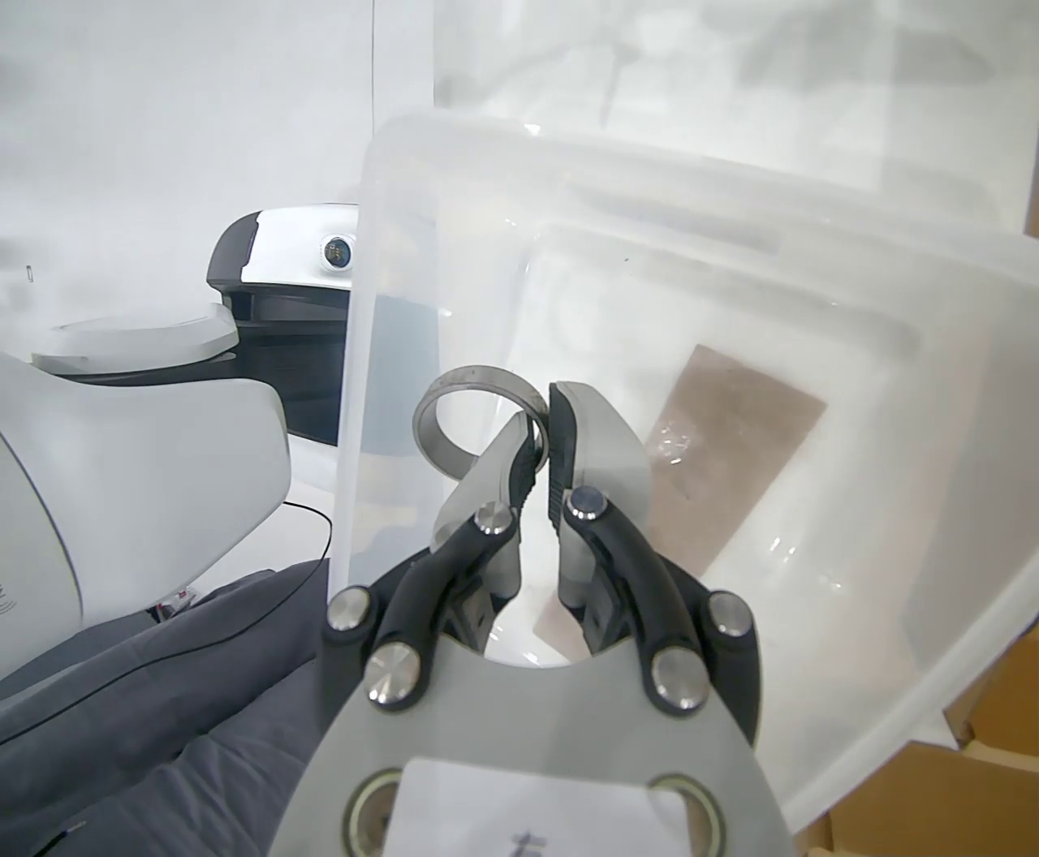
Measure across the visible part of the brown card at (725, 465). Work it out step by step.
Real size ~ 6.0 cm
Opposite edges: (657, 420), (764, 492)
Size in the image = sqrt((764 - 657)**2 + (492 - 420)**2) = 129 px
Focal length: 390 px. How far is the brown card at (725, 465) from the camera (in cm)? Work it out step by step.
Distance = focal length * real size / size in the image = 390 * 6.0 / 129 = 18.1 cm
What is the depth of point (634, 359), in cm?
19.5
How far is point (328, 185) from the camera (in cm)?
111.3
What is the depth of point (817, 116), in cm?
14.2
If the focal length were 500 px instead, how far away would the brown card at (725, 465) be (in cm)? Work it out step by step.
Distance = focal length * real size / size in the image = 500 * 6.0 / 129 = 23.3 cm
